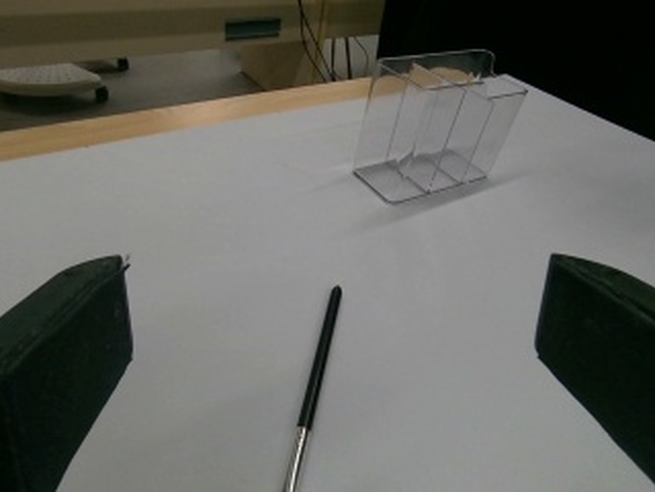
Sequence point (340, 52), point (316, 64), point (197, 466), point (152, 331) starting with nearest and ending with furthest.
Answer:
point (197, 466)
point (152, 331)
point (316, 64)
point (340, 52)

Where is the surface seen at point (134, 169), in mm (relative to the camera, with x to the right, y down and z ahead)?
(-164, -65, 363)

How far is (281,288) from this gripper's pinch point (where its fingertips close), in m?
0.178

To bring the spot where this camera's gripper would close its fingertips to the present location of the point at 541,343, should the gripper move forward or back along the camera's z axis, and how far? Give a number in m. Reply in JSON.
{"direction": "back", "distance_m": 0.017}

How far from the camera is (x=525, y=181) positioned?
446 mm

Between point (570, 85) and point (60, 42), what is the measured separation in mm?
1346

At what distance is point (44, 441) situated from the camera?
0.061 m

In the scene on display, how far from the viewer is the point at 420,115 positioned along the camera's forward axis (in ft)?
1.077

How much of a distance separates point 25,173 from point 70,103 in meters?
1.633

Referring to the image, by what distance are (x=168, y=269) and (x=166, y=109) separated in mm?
279

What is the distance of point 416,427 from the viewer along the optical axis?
9.08 inches

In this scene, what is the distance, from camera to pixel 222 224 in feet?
1.072

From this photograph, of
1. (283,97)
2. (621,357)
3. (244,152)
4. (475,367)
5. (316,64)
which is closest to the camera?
(621,357)

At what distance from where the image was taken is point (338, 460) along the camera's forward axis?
0.690 ft

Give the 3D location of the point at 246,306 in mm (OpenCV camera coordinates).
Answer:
(-50, 37, 272)

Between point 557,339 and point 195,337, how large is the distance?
7.88 inches

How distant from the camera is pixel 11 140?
1.318 ft

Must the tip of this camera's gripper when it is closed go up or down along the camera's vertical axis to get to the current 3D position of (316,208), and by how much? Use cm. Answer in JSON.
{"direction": "up", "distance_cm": 3.8}

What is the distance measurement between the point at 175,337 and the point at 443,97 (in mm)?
246

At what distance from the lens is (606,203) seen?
436 mm

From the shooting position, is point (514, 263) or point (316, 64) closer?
point (514, 263)

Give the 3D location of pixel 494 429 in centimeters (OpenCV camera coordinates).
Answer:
(8.6, 9.5, 23.7)

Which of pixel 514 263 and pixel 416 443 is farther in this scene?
pixel 514 263

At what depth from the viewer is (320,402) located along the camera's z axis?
9.11 inches

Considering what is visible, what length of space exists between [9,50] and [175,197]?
3.916ft

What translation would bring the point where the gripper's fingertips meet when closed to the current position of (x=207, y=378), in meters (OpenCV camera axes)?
(-0.063, 0.062, 0.116)

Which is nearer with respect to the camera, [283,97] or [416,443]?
[416,443]
